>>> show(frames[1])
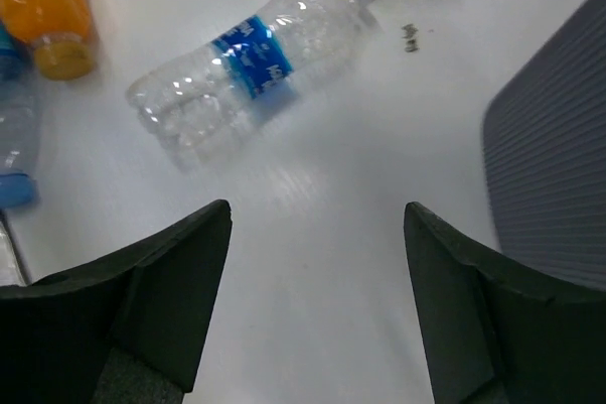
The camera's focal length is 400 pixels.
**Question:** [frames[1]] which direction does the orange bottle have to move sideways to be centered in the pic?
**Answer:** right

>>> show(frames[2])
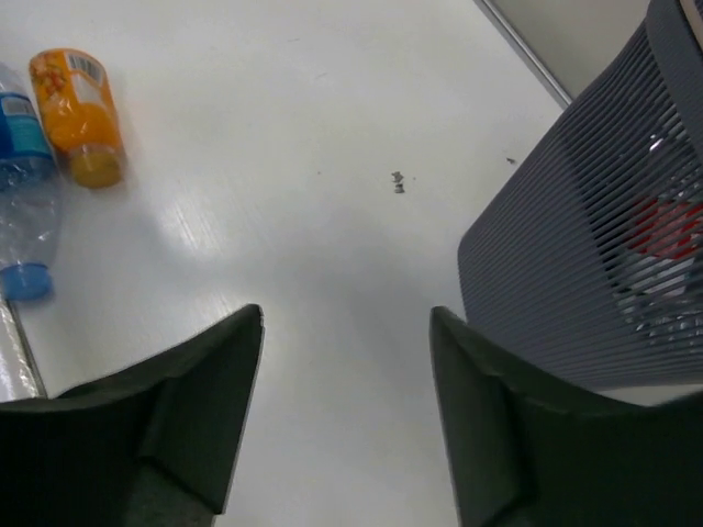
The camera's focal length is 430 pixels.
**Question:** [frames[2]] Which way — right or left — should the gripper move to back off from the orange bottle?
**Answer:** right

